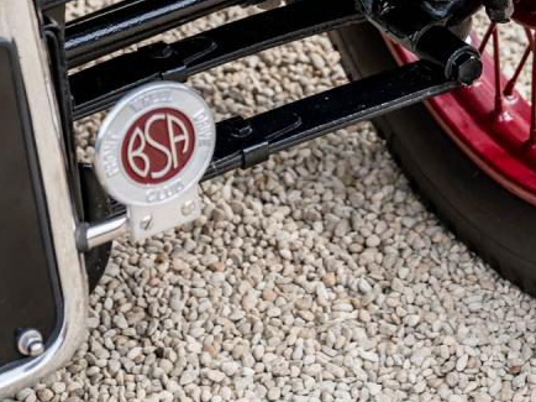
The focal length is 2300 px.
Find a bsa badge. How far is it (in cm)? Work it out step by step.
Pixel: (156, 156)
Edges: (143, 239), (166, 82)
Apparent span = √((166 − 143)² + (239 − 82)²) = 159 px
Actual span ≈ 10.6 cm
Depth = focal length × actual span ÷ apparent span = 2300 × 10.6 ÷ 159 = 153.3 cm
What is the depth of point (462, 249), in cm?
192.9
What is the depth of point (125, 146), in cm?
153.4
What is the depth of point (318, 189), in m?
1.992
